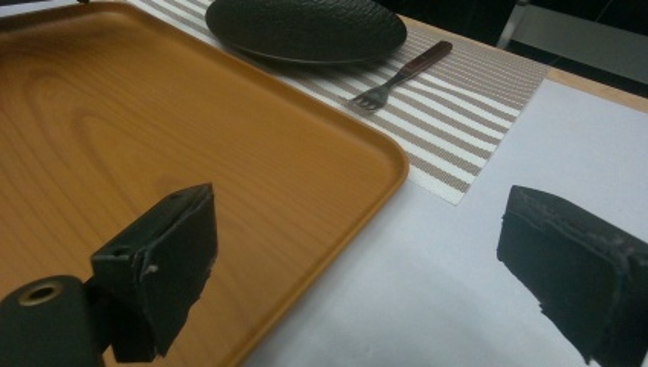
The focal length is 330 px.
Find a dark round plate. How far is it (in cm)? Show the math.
Location: (298, 31)
Edge pixels: (211, 32), (405, 32)
Size in the image = 405 - 211 = 194 px
Real size ≈ 19.4 cm
Distance = focal length × real size / size in the image = 330 × 19.4 / 194 = 33.0 cm
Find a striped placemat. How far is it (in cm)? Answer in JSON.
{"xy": [451, 110], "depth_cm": 28.9}
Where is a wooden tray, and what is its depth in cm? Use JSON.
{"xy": [141, 116], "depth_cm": 24.1}
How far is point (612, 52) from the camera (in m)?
1.322
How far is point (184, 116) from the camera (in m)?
0.246
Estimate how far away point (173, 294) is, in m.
0.069
